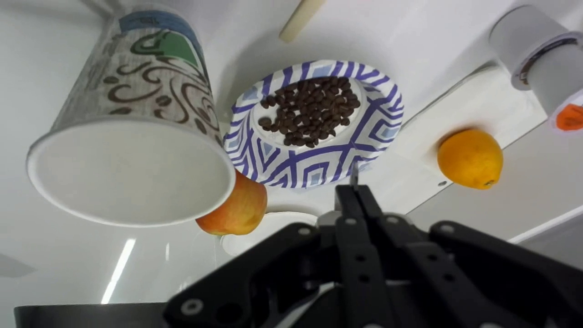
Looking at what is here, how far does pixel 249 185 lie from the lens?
1.007 feet

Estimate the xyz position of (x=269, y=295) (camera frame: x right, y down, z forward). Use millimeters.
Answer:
(-7, 39, 101)

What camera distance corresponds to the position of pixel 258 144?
29.7 centimetres

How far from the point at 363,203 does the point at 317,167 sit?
184mm

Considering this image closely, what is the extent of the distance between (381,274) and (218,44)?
0.649 ft

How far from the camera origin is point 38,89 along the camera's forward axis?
0.773 ft

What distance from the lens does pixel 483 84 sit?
12.13 inches

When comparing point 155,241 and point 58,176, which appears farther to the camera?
point 155,241

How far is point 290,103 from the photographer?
0.281 m

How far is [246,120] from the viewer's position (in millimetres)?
265

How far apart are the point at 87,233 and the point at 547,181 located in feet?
1.757

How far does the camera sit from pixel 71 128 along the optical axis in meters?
0.127

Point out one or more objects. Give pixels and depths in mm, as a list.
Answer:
- beans (314, 111): 293 mm
- bowl (318, 164): 326 mm

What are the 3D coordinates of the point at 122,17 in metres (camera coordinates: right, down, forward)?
(-0.097, -0.085, 0.189)

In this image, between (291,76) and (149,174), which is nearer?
(149,174)

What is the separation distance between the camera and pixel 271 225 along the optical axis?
1.450 ft

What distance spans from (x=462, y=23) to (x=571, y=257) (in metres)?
0.284

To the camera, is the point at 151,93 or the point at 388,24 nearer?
the point at 151,93
